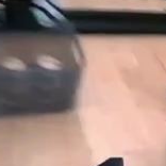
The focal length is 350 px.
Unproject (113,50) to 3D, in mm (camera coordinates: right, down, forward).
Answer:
(60, -62, 672)

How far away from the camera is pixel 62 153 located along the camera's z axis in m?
0.45

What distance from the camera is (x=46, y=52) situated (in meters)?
0.59

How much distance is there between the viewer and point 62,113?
51.7 centimetres

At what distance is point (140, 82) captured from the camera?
594 mm

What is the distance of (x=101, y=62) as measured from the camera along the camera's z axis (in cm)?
63.5

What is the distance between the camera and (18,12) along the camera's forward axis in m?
0.64

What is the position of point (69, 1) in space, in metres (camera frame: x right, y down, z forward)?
(-0.024, -0.179, 0.803)

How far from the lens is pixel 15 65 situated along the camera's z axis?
0.49m

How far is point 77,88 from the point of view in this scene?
0.51 metres

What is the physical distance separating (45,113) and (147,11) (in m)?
0.42

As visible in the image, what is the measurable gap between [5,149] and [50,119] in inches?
3.03

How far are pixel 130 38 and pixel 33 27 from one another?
19.6 cm

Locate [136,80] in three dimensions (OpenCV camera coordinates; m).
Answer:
(0.095, -0.005, 0.598)

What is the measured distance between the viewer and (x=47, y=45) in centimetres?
58.9

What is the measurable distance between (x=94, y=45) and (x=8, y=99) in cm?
24.3
